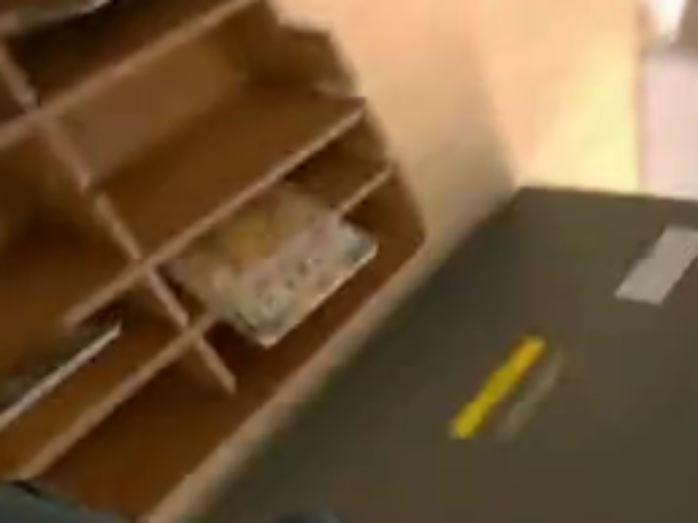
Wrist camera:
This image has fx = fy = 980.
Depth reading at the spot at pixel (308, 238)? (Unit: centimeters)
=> ~33 centimeters
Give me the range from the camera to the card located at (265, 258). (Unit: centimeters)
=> ~33 centimeters
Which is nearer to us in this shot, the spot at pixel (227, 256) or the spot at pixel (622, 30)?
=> The spot at pixel (227, 256)
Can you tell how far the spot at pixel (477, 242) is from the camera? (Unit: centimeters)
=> ~62 centimeters
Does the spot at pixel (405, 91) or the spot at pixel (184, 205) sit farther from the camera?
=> The spot at pixel (405, 91)
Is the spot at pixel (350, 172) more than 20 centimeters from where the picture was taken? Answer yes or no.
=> Yes
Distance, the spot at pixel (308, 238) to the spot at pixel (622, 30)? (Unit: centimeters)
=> ~45 centimeters
